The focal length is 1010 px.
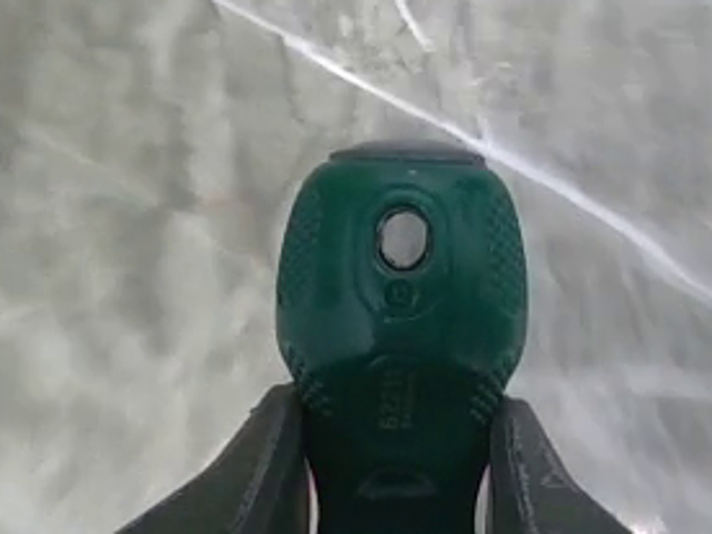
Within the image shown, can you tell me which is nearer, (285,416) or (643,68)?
(285,416)

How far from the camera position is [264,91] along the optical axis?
0.201 metres

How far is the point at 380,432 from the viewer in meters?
0.126

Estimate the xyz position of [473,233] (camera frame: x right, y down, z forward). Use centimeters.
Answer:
(1.5, -0.4, 12.5)

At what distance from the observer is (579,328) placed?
0.634ft

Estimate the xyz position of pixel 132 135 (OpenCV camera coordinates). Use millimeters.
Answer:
(-43, -25, 202)

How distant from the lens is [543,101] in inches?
7.79

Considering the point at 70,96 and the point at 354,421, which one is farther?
the point at 70,96

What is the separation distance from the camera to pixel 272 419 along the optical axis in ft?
0.424

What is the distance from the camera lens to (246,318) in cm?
19.7

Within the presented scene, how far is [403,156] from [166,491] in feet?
0.314

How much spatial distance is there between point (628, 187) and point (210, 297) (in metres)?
0.084

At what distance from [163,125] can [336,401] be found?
0.308ft

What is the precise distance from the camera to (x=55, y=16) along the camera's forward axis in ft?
0.672

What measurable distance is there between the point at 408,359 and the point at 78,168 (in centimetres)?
10.2

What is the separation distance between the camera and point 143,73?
0.665ft

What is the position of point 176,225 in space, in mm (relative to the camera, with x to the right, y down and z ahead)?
(-34, -8, 199)

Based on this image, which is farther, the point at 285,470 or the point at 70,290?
the point at 70,290

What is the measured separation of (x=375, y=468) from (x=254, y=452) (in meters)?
0.018

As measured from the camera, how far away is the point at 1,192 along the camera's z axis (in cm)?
20.2
